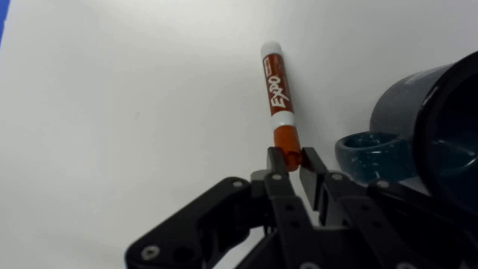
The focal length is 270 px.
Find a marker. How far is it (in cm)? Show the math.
Pixel: (282, 118)
Opposite edges: (270, 108), (292, 104)
Size in the image = √((292 − 270)² + (108 − 104)²) = 22 px
Real size ≈ 1.6 cm
Depth = focal length × real size ÷ size in the image = 270 × 1.6 ÷ 22 = 19.6 cm
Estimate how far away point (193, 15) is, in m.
0.246
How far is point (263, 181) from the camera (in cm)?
13.3
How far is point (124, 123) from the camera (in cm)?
26.6
